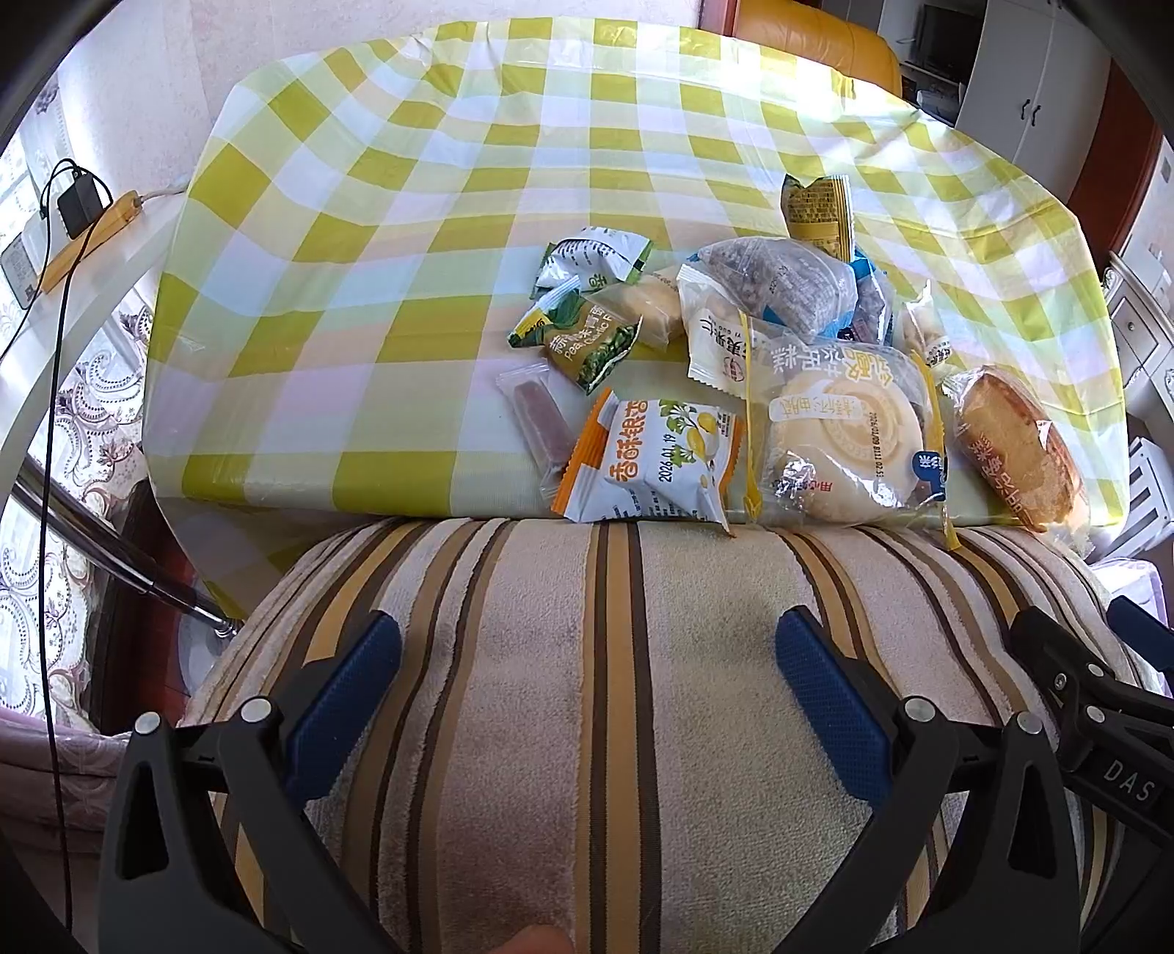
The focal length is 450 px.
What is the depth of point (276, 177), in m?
0.227
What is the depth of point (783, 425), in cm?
15.9
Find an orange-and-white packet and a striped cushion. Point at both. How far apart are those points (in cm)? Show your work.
Orange-and-white packet: at (654, 463), depth ≈ 15.3 cm
Striped cushion: at (588, 698), depth ≈ 9.6 cm
Difference across the image ≈ 6.1 cm
Depth difference = 15.3 - 9.6 = 5.7 cm
Total distance = √(difference across the image² + depth difference²) = √(6.1² + 5.7²) = 8.3 cm
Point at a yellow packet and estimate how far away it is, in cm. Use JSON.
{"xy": [819, 210], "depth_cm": 17.9}
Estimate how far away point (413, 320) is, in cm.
23.1
